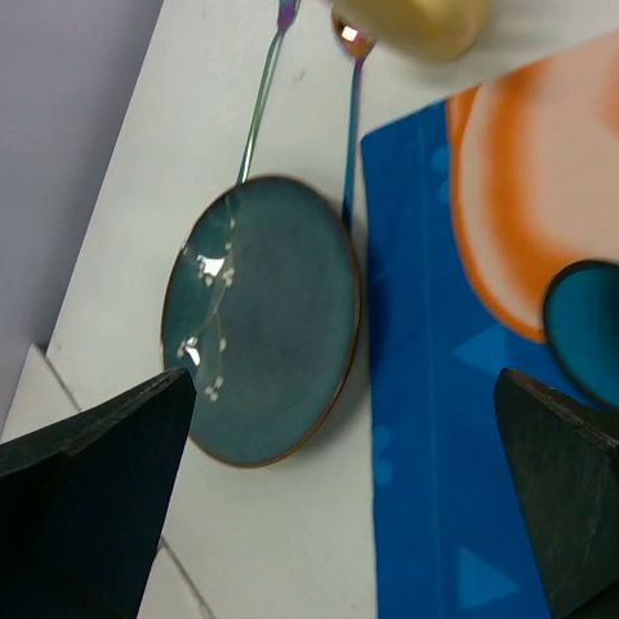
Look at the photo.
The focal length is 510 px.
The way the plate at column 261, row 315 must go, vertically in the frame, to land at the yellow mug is up.
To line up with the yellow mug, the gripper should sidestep right.
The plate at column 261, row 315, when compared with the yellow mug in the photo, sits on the left.
